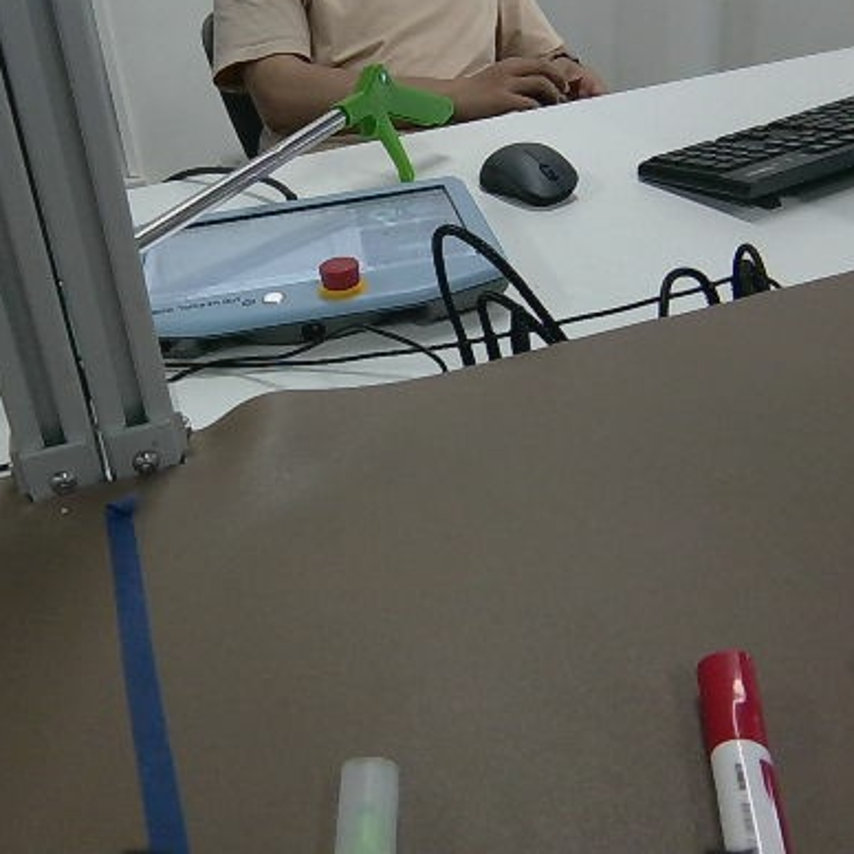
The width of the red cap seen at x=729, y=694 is 1.6 centimeters.
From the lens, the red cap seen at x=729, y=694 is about 27.9 centimeters away.
